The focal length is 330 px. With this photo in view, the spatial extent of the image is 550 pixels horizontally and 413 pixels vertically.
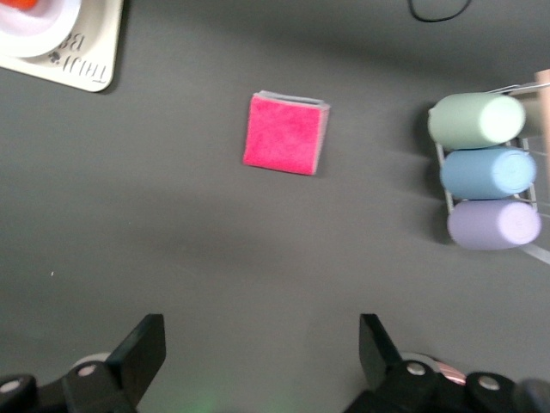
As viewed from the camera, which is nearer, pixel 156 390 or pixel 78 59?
pixel 78 59

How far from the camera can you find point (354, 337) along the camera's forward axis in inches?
24.42

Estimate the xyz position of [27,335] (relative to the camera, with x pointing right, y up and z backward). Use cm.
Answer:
(-52.2, -26.6, -68.8)

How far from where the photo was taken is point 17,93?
23.00 inches

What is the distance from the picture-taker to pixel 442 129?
45.2cm

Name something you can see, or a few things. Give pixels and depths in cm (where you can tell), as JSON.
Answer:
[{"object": "orange", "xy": [16, 4]}, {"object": "plate", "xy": [39, 25], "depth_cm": 55.4}]

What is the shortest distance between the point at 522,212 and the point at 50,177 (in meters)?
0.754

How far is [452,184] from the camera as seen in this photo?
471mm

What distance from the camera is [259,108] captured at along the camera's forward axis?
0.536m

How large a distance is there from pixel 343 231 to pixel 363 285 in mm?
108

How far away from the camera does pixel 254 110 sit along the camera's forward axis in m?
0.538

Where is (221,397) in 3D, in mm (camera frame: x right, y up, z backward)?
(-116, -388, -674)

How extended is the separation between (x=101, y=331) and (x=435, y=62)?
784 millimetres

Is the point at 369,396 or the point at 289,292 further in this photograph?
the point at 289,292

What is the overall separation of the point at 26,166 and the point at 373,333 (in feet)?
2.328

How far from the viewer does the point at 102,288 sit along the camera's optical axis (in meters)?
0.648

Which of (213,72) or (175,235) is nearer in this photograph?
(213,72)

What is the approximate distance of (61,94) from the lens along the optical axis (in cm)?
57.7
